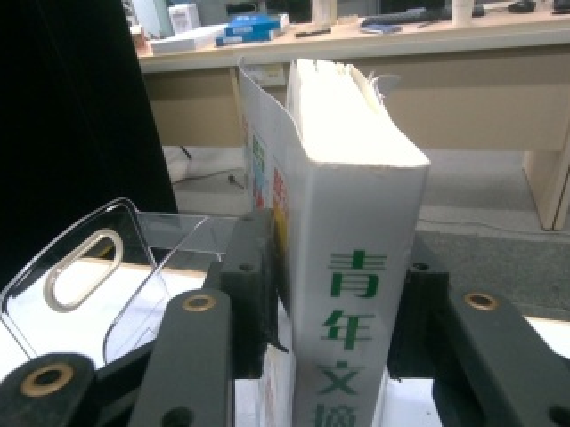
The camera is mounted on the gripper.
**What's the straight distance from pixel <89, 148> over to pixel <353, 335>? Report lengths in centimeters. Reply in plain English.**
The estimated distance from pixel <353, 335> to pixel <89, 148> is 153.0 cm.

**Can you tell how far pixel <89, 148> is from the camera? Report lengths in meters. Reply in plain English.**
Pixel <89, 148> sits 1.400 m from the camera.

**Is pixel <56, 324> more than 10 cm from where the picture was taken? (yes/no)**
Yes

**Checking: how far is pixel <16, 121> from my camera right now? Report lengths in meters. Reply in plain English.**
Along the camera's viewing axis, pixel <16, 121> is 1.235 m out.

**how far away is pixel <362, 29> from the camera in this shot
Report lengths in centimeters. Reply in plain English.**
The camera is separated from pixel <362, 29> by 143.0 cm.

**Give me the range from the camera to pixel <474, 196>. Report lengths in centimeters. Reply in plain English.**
The depth of pixel <474, 196> is 174.4 cm.

